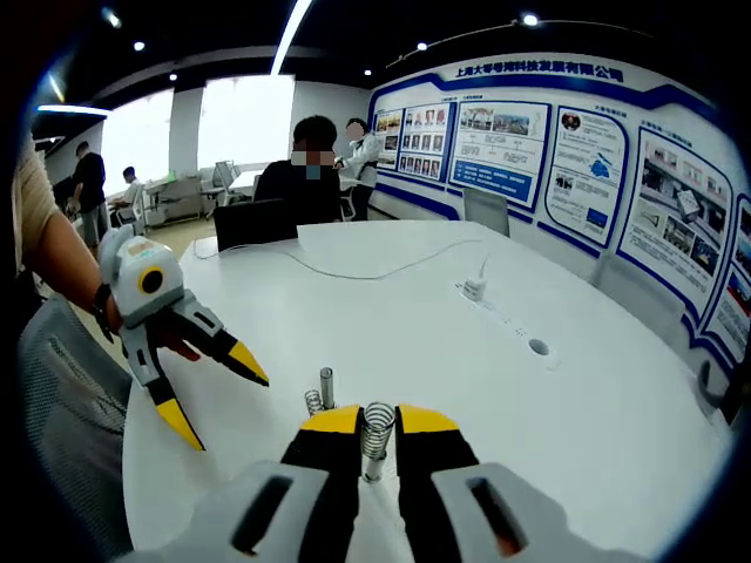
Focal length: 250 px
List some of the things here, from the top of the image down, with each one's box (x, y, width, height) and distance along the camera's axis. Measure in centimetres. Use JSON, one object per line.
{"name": "wall poster", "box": [451, 101, 99, 108], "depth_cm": 191.9}
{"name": "wall poster", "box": [398, 103, 51, 79], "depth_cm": 289.9}
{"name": "wall poster", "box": [374, 109, 28, 61], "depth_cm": 353.6}
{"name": "gray mesh chair", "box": [202, 161, 41, 57], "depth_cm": 187.5}
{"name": "gray mesh chair", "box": [464, 186, 45, 51], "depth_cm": 146.7}
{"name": "black laptop", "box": [214, 199, 84, 52], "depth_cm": 52.7}
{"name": "white charger plug", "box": [462, 278, 25, 23], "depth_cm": 43.8}
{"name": "white power strip", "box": [455, 283, 105, 88], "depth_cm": 34.4}
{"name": "metal cylinder", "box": [320, 367, 14, 42], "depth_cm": 20.2}
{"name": "metal cylinder", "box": [363, 455, 23, 28], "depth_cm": 15.4}

